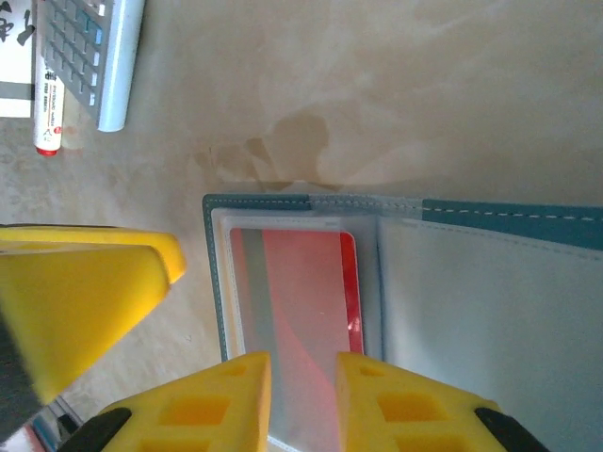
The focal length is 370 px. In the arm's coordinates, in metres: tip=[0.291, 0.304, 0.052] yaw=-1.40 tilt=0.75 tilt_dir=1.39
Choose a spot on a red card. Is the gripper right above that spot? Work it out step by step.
Red card: pixel (306, 282)
Where the gripper would land: (364, 329)
Gap right in the picture ≈ -0.021 m
Gap up in the picture ≈ 0.012 m
Picture right, in the arm's axes = (cos(yaw), sin(yaw)) = (cos(-1.40), sin(-1.40)) = (0.170, -0.985)
Picture up, in the arm's axes = (-sin(yaw), cos(yaw)) = (0.985, 0.170)
Move = gap right · picture right + gap up · picture up = -0.021 · (0.170, -0.985) + 0.012 · (0.985, 0.170) = (0.008, 0.023) m
Target = tip + move = (0.291, 0.304) + (0.008, 0.023) = (0.299, 0.327) m
Length of the move = √(0.008² + 0.023²) = 0.024 m
Lined up (within 0.02 m)? 0.024 ≥ 0.02, so no
